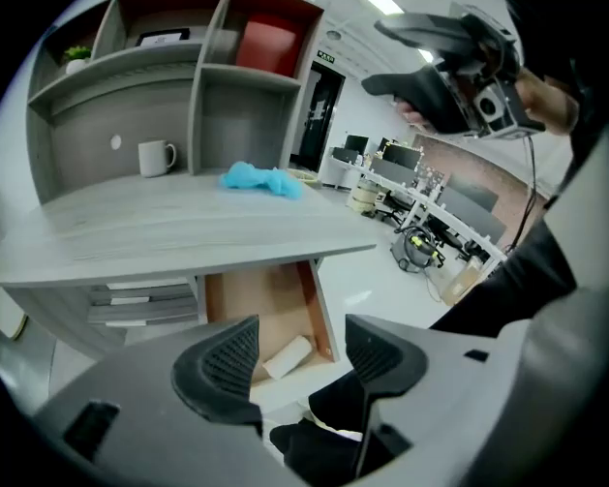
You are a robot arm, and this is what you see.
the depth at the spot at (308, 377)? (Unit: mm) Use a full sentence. Relative to the camera, the spot at (308, 377) sits at a depth of 204 mm.
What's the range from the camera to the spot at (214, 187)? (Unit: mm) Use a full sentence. From where the picture was taken, the spot at (214, 187) is about 274 mm away.
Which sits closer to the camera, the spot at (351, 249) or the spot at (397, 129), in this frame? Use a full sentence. Out of the spot at (351, 249) and the spot at (397, 129), closest to the camera is the spot at (351, 249).
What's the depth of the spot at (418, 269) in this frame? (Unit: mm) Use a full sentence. The distance from the camera to the spot at (418, 269) is 1395 mm.
